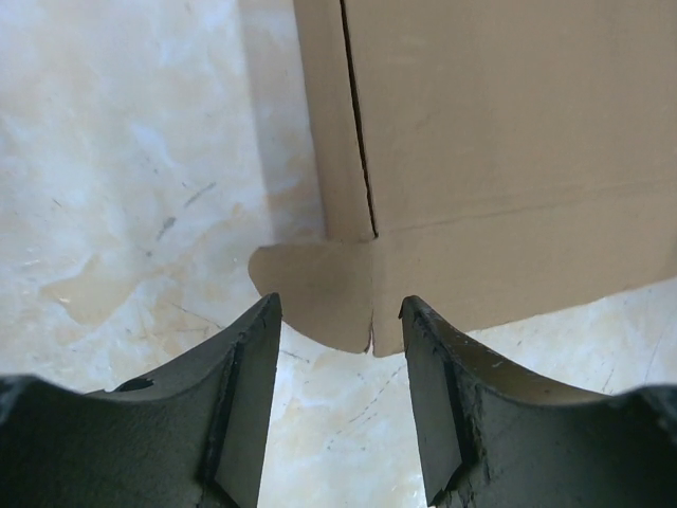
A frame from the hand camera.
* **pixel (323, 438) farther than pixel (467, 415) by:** 6.2 in
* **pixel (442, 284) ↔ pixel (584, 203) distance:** 3.3 in
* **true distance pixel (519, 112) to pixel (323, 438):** 7.7 in
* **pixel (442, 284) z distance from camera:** 7.2 in
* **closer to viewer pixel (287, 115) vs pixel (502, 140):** Pixel (502, 140)
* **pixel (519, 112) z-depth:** 7.1 in
